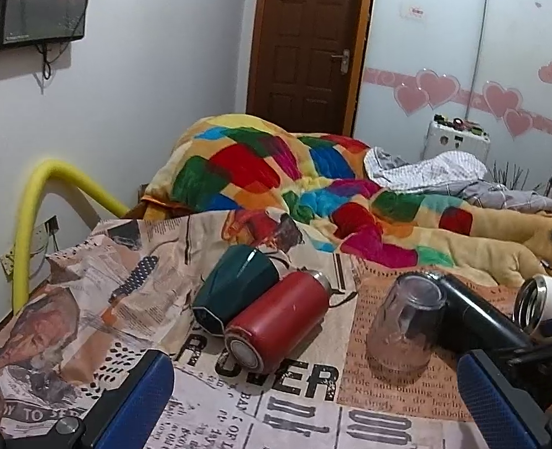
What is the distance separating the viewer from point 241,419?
0.858ft

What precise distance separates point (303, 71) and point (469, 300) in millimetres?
2670

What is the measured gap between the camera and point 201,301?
1.085 ft

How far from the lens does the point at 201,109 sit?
2.296 metres

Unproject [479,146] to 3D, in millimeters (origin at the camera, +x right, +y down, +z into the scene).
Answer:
(1104, -459, 1605)

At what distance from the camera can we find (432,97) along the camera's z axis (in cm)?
188.8

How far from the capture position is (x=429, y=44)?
5.754ft

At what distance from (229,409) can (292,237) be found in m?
0.355

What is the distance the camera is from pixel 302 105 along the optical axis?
2.735m

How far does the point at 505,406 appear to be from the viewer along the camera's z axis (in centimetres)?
6.6

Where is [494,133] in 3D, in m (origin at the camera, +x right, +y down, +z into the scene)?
(1.387, -0.631, 1.821)

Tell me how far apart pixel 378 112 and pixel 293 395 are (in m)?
2.060

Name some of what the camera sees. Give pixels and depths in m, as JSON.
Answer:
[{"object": "patchwork quilt", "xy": [293, 171], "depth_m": 0.916}]

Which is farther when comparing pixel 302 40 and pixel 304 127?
pixel 304 127

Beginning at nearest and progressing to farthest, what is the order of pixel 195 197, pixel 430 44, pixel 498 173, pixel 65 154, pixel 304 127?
pixel 195 197
pixel 65 154
pixel 430 44
pixel 498 173
pixel 304 127

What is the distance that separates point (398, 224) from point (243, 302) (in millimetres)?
574

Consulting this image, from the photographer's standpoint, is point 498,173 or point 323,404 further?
point 498,173

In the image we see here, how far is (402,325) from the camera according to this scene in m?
0.287
